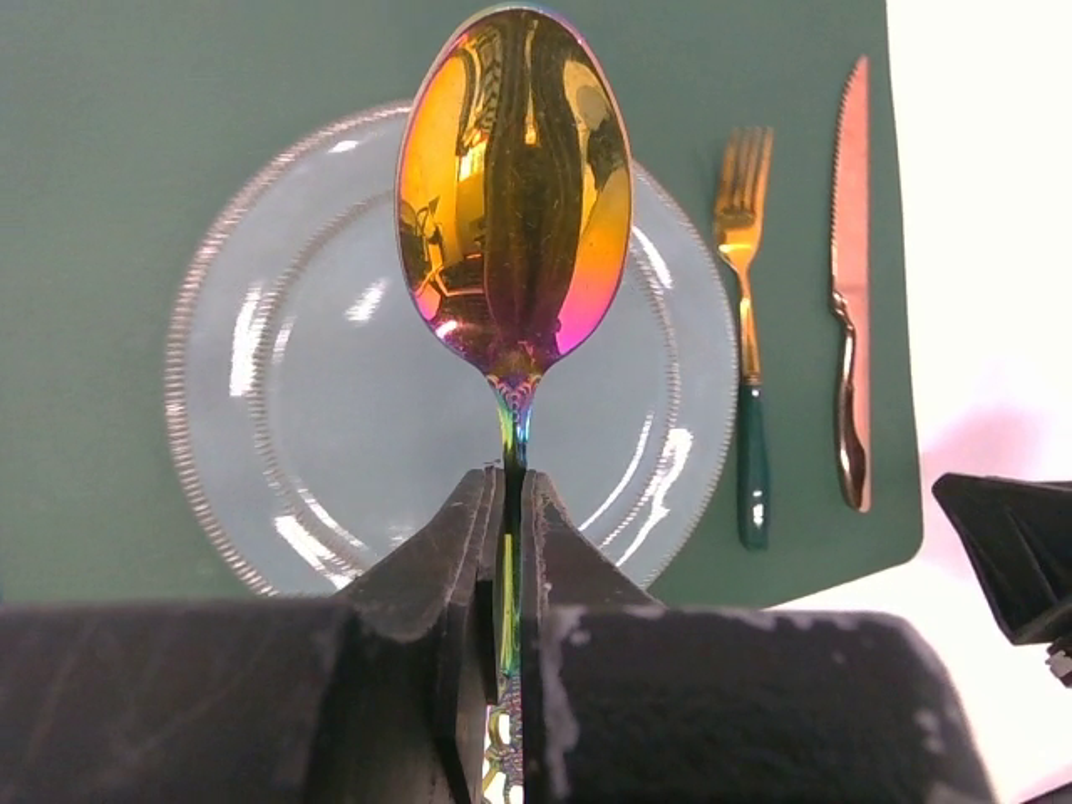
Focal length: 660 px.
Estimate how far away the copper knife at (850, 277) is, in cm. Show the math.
Physical size ≈ 20.4 cm
Edges: (849, 76), (852, 506)
Apparent size = √((852 - 849)² + (506 - 76)²) = 430 px
Depth = focal length × physical size / apparent size = 660 × 20.4 / 430 = 31.3 cm
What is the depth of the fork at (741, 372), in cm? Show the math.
Physical size ≈ 19.0 cm
Edges: (740, 541), (744, 129)
Apparent size = √((744 - 740)² + (541 - 129)²) = 412 px
Depth = focal length × physical size / apparent size = 660 × 19.0 / 412 = 30.4 cm
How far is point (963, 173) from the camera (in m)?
0.325
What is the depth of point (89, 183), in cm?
22.6
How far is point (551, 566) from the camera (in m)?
0.087
